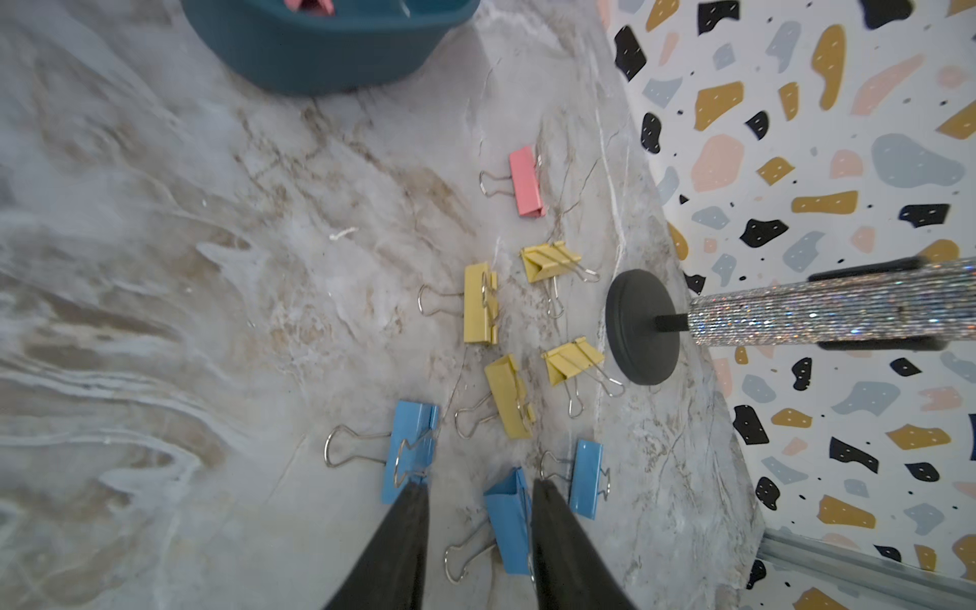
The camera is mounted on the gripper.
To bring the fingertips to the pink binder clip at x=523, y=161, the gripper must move 1.3 inches to the right, 2.3 inches up and 9.4 inches forward.
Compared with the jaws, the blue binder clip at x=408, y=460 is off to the left.
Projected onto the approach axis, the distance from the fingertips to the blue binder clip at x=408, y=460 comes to 2.9 inches.
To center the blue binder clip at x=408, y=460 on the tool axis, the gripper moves 1.7 inches to the left and 2.9 inches down.
